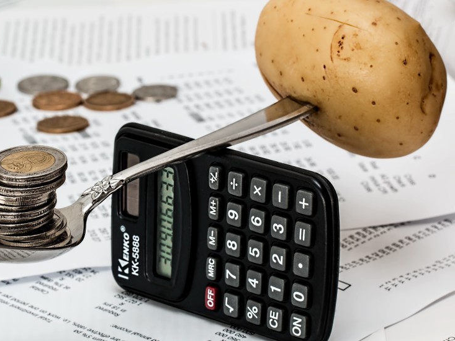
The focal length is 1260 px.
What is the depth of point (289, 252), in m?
0.395
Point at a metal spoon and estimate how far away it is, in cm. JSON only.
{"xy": [76, 215], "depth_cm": 40.4}
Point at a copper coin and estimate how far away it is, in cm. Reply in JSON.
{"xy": [62, 124], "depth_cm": 59.1}
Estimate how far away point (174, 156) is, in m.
0.399
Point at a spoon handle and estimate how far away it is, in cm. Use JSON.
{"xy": [202, 146], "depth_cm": 39.7}
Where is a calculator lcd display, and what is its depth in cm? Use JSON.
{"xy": [164, 222], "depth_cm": 42.0}
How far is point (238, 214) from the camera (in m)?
0.402
